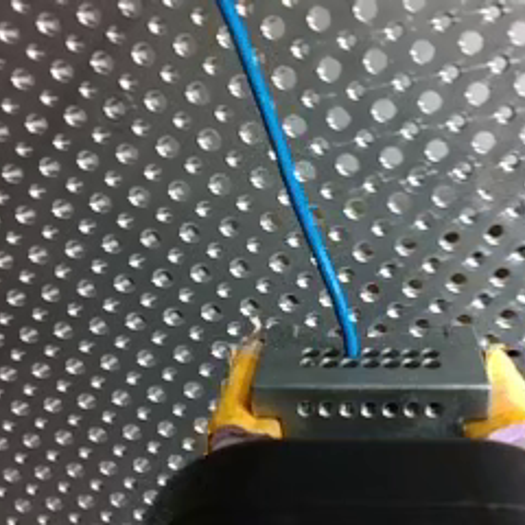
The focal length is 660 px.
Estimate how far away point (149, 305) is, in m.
0.327
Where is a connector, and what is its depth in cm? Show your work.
Pixel: (370, 383)
Edge pixels: (252, 381), (488, 384)
Apparent size = √((488 - 252)² + (384 - 381)²) = 236 px
Real size ≈ 4.1 cm
Depth = focal length × real size / apparent size = 660 × 4.1 / 236 = 11.5 cm
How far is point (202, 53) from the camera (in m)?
0.285
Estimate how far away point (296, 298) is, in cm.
31.7
